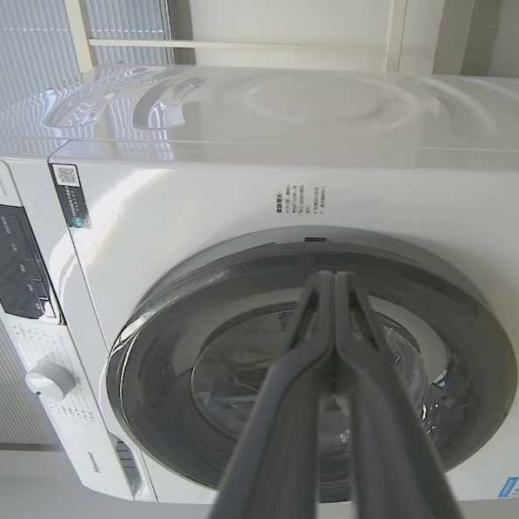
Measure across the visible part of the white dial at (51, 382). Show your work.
Actual span ≈ 5.2 cm
Edges: (34, 365), (65, 396)
Span in pixels = √((65 − 34)² + (396 − 365)²) = 44 px
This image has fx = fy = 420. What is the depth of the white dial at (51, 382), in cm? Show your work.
Depth = focal length × actual span / span in pixels = 420 × 5.2 / 44 = 49.6 cm
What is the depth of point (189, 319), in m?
0.419
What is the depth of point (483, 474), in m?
0.636
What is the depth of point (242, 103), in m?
0.521
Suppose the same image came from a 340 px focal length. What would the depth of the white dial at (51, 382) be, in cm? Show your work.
Depth = focal length × actual span / span in pixels = 340 × 5.2 / 44 = 40.2 cm
